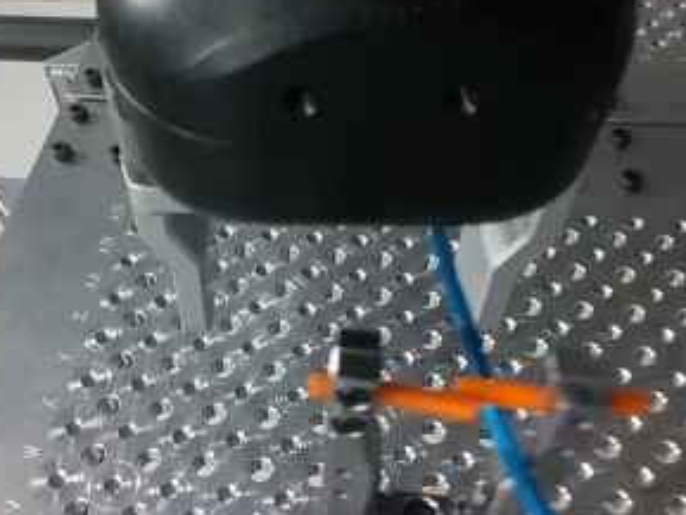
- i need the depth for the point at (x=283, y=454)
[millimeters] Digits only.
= 253
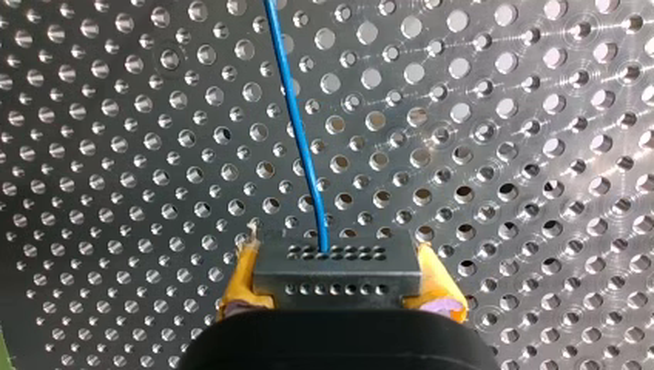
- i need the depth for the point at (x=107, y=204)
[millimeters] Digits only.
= 268
